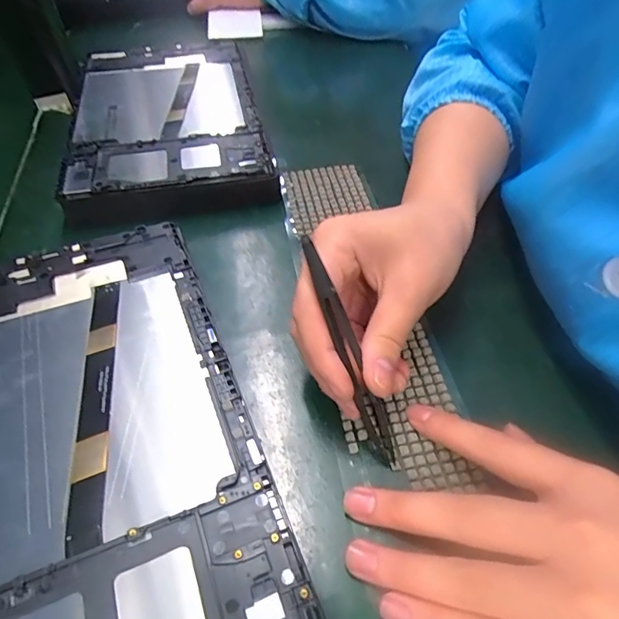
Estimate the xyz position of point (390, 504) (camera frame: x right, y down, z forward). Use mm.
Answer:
(34, 83, 190)

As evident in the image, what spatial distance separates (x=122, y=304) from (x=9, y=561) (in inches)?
4.96

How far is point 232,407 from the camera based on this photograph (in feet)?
0.68

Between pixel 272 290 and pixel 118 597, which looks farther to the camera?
pixel 272 290

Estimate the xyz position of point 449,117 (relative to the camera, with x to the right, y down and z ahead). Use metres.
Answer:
(0.095, -0.129, 0.311)

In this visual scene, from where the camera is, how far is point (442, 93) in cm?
31.9

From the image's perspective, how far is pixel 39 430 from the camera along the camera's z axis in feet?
0.66

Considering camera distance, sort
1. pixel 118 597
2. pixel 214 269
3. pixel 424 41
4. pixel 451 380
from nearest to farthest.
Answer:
1. pixel 118 597
2. pixel 451 380
3. pixel 214 269
4. pixel 424 41

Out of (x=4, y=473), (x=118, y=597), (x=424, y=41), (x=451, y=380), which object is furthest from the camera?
(x=424, y=41)

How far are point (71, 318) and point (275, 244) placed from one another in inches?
5.36

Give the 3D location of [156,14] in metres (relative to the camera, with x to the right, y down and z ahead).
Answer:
(-0.202, -0.389, 0.616)

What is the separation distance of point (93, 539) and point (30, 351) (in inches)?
4.12

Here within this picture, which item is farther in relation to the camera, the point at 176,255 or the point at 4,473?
the point at 176,255

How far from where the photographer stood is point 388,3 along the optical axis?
509mm

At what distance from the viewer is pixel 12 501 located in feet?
0.59

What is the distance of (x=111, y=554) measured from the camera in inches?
6.55

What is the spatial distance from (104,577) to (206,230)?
22.7cm

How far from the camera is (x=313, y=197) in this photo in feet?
1.13

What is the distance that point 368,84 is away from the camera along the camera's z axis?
0.56 m

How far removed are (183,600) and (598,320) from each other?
8.04 inches

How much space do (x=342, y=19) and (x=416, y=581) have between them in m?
0.56

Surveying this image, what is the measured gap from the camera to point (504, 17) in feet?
0.95

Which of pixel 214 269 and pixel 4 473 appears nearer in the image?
pixel 4 473
